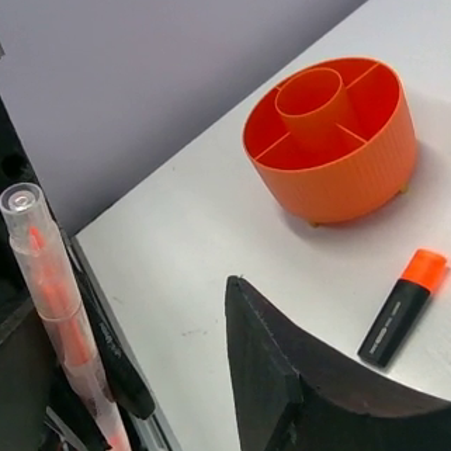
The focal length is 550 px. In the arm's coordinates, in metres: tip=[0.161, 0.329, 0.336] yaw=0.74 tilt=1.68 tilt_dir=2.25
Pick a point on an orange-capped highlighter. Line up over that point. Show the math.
Orange-capped highlighter: pixel (420, 280)
Where the gripper would land: (140, 289)
Offset right in the image ≈ 0.070 m
Offset up in the image ≈ 0.195 m
Image right, in the arm's axes = (cos(yaw), sin(yaw)) = (cos(0.74), sin(0.74)) = (0.738, 0.674)
Image up, in the arm's axes = (-sin(yaw), cos(yaw)) = (-0.674, 0.738)
Move = offset right × image right + offset up × image up = 0.070 × (0.738, 0.674) + 0.195 × (-0.674, 0.738) = (-0.080, 0.191) m
Target = tip + move = (0.161, 0.329) + (-0.080, 0.191) = (0.081, 0.520) m
Length of the move = √((-0.080)² + 0.191²) = 0.207 m
Lined up to begin with (within 0.02 m)? 0.207 ≥ 0.02, so no
